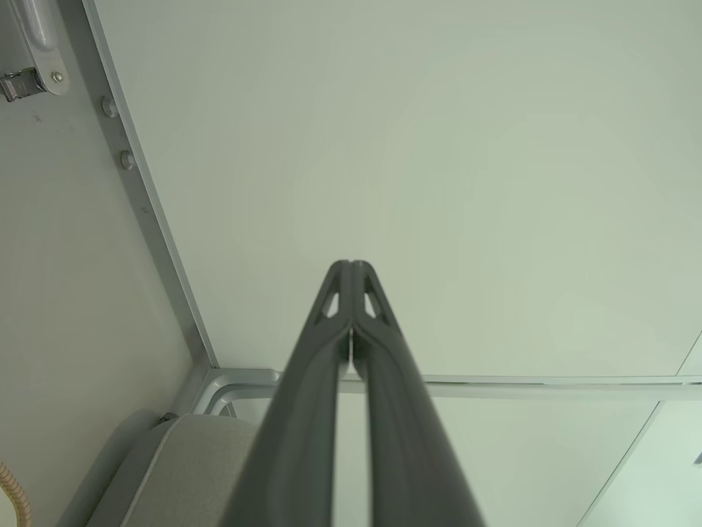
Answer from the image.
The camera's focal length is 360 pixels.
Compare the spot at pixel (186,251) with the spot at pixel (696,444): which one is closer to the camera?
the spot at pixel (186,251)
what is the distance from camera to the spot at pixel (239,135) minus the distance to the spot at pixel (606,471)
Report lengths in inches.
-17.3 inches
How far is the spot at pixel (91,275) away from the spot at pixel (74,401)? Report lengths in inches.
8.4 inches
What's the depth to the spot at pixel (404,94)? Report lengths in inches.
21.3 inches
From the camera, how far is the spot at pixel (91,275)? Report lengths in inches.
24.2 inches
